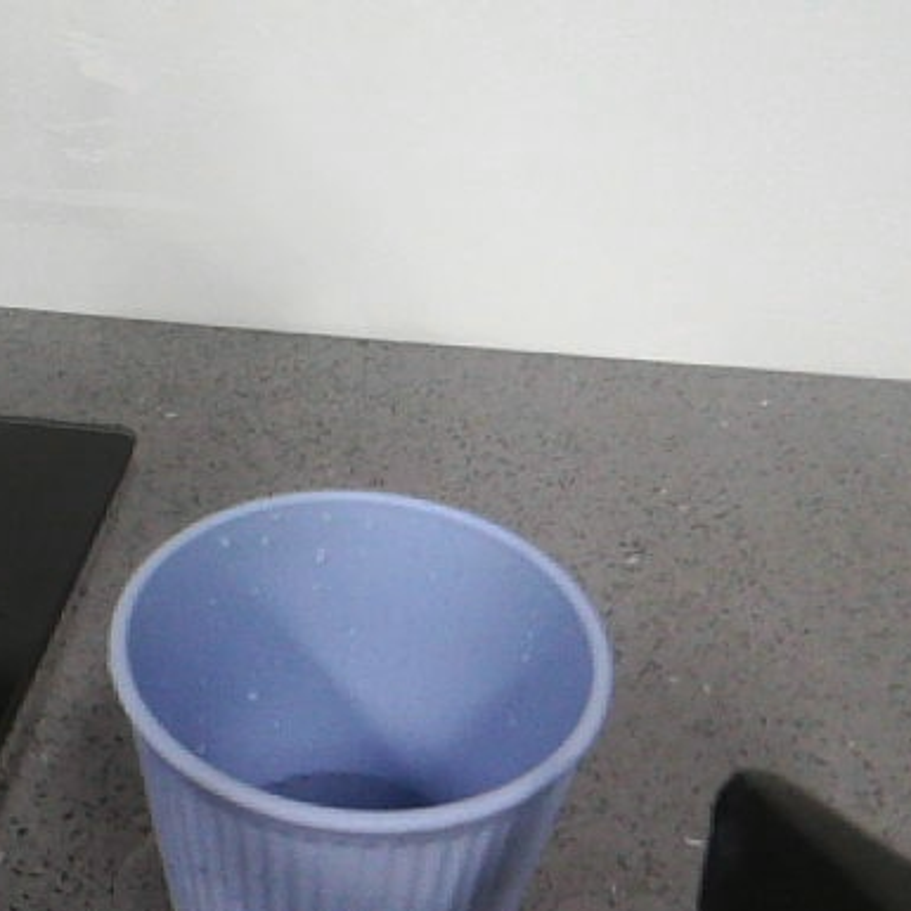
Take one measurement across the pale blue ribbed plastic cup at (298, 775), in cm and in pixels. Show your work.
Real size ≈ 7.6 cm
Edge pixels: (119, 693), (527, 881)
Size in the image = √((527 − 119)² + (881 − 693)²) = 449 px
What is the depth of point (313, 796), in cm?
26.1
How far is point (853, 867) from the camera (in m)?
0.09
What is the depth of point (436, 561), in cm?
22.3
